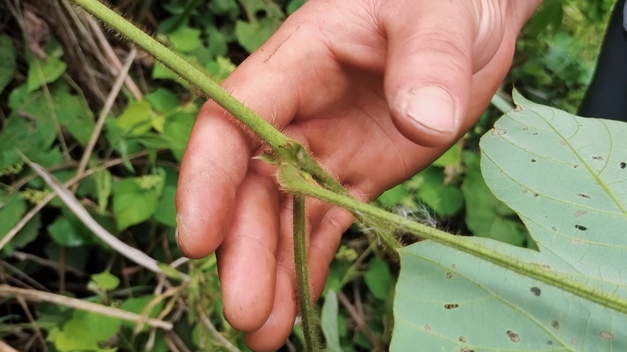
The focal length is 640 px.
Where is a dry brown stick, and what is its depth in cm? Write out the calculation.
Position in the image: (97, 226)
Opposite edges: (21, 156), (186, 281)
Span in pixels = sqrt((186 - 21)^2 + (281 - 156)^2) = 207 px
Real span: about 15.0 cm
Depth = focal length * real span / span in pixels = 640 * 15.0 / 207 = 46.4 cm
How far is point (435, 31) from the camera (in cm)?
31.2
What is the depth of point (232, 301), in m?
0.34
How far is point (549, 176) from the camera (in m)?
0.30
